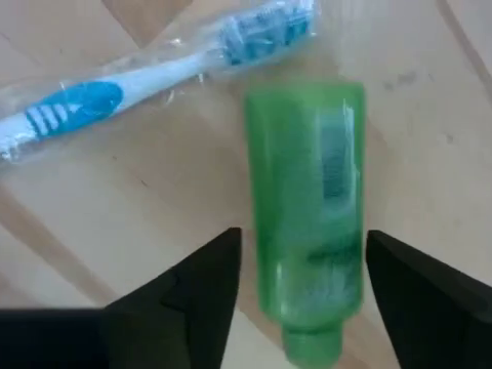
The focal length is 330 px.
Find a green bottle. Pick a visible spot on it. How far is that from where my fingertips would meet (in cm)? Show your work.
Where the fingertips would meet: pixel (305, 243), depth ≈ 10.9 cm
Green bottle: pixel (305, 114), depth ≈ 9.2 cm
Forward = object depth - fingertip depth = 9.2 - 10.9 = -1.7 cm
Right of the fingertips ≈ -0.2 cm
Down from the fingertips ≈ -3.9 cm
Straight-line distance = √(forward² + right² + down²) = √((-1.7)² + (-0.2)² + (-3.9)²) = 4.3 cm
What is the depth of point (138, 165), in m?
0.12
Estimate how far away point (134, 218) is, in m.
0.13
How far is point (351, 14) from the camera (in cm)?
11.0
